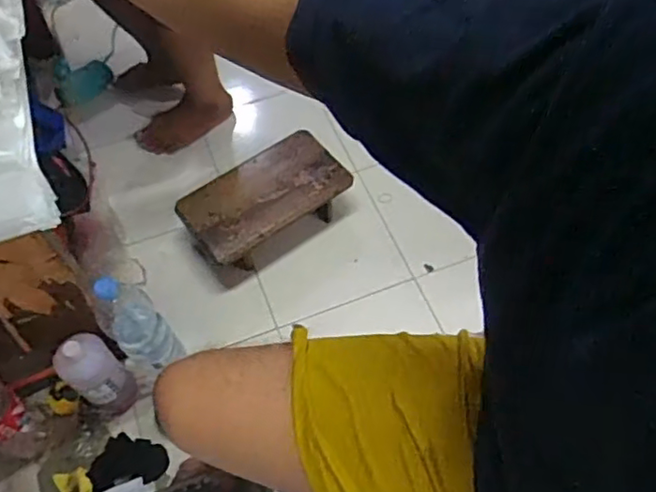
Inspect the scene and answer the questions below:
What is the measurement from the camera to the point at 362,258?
1.24m

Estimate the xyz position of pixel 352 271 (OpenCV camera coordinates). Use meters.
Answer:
(0.050, 0.053, 1.234)

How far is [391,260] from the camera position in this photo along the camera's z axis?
123.4 centimetres

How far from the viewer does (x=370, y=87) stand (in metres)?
0.37

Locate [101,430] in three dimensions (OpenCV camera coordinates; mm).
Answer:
(-398, 325, 1052)

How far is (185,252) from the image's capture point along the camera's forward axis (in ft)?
3.97

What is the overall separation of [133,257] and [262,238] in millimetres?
256

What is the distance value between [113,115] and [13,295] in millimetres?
682

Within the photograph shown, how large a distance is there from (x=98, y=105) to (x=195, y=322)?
60.4cm

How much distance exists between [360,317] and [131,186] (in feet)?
2.03

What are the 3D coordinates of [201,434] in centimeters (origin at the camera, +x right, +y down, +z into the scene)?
(-12.5, 18.5, 58.9)

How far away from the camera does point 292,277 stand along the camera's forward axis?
1216 mm

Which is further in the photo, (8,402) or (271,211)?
(271,211)

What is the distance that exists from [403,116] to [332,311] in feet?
2.80

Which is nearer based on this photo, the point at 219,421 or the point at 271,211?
the point at 219,421

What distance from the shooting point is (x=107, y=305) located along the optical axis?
93.1cm

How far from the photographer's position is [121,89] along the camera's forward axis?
1.40m

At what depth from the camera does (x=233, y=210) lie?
1.18 m

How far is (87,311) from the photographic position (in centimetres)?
92.2

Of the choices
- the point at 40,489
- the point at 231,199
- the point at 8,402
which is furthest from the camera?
the point at 231,199

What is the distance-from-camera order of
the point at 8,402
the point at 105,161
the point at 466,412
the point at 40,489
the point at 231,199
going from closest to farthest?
1. the point at 466,412
2. the point at 8,402
3. the point at 40,489
4. the point at 231,199
5. the point at 105,161

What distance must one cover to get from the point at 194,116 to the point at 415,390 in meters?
0.99
